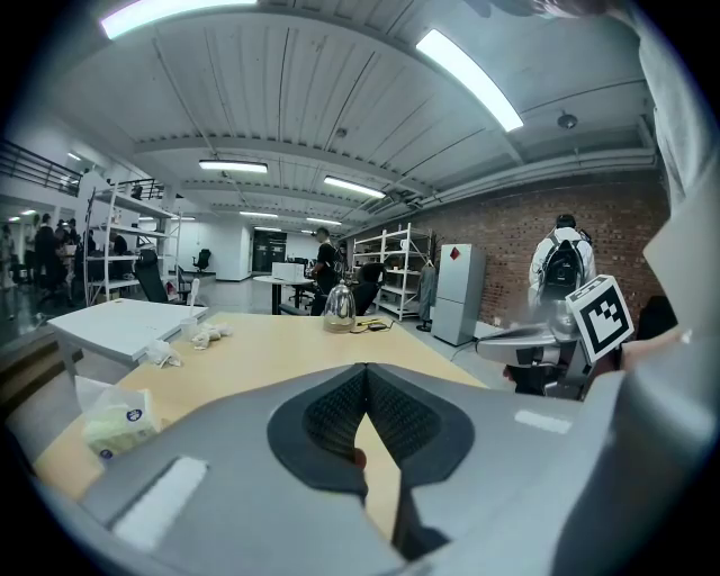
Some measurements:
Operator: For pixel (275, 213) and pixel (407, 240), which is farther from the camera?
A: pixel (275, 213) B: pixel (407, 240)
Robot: A
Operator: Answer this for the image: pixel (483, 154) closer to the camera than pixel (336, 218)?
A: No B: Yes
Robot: B
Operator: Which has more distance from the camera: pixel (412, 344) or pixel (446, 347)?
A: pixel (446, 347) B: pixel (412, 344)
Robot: A
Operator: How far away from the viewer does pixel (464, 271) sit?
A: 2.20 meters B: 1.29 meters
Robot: A
